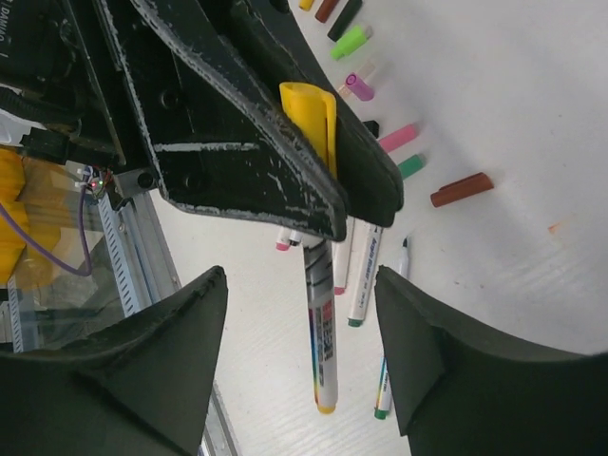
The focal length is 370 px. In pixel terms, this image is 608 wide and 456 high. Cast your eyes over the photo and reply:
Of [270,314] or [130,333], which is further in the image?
[270,314]

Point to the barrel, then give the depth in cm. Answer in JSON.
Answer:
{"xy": [323, 351], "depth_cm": 13.7}

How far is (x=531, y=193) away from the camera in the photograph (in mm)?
241

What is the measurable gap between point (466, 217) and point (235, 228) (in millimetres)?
233

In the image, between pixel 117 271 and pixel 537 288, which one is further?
pixel 117 271

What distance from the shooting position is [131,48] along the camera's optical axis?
0.119 meters

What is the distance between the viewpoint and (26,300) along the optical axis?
0.727 meters

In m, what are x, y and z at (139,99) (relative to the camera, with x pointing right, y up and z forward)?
(-0.056, 0.044, 0.123)

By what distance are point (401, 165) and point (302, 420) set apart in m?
0.230

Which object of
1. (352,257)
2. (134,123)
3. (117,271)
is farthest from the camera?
(117,271)

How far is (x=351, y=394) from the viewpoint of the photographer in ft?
0.966

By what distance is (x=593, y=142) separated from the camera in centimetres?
22.5

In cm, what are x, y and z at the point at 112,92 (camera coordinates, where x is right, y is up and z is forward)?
(-7.0, 5.0, 13.4)

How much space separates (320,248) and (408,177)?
196mm

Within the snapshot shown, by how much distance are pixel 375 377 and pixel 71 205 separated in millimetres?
645

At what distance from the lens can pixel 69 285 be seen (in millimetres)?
644

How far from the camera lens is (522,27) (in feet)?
0.843

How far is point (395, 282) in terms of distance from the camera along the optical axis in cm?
12.2
